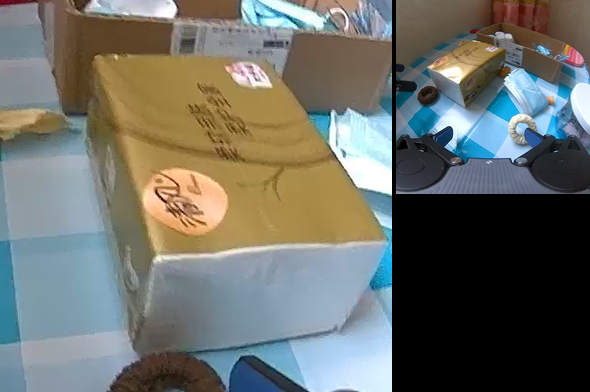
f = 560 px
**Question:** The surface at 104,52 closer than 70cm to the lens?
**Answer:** Yes

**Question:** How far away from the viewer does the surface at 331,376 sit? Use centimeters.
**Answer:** Approx. 22.5cm

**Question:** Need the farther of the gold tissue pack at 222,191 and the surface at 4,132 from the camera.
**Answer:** The surface at 4,132

